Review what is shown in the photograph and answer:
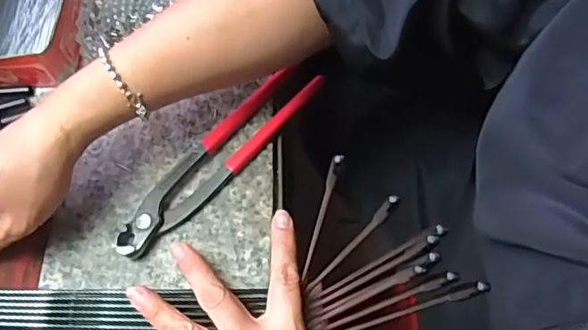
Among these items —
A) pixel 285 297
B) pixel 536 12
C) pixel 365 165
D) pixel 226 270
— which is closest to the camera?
pixel 536 12

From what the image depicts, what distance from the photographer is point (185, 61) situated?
1.035 feet

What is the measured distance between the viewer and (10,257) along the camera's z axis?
0.36 meters

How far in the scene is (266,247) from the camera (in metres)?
0.38

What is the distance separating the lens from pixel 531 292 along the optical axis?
0.999 ft

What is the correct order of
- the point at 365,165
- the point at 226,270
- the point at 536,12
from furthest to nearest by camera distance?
the point at 365,165, the point at 226,270, the point at 536,12

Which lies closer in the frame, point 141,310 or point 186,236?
point 141,310

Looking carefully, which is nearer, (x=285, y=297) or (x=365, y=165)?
(x=285, y=297)

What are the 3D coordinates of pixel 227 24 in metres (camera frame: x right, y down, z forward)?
(-0.040, -0.085, 0.309)

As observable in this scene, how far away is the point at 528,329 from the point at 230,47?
0.770ft

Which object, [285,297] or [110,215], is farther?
[110,215]

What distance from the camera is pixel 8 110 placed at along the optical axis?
0.42 m

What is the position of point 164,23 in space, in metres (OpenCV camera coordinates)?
(-0.082, -0.089, 0.321)

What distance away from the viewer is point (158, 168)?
1.315ft

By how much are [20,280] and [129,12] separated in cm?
23.7

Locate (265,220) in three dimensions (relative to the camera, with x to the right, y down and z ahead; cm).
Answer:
(-2.2, 3.9, 38.3)

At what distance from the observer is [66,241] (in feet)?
1.24

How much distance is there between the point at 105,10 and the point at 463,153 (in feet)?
1.24

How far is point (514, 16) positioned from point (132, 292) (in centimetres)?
27.8

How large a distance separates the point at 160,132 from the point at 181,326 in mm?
155

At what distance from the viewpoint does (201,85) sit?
33.4 centimetres

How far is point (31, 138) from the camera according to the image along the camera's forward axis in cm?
30.9

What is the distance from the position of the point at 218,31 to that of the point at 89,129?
0.332 ft
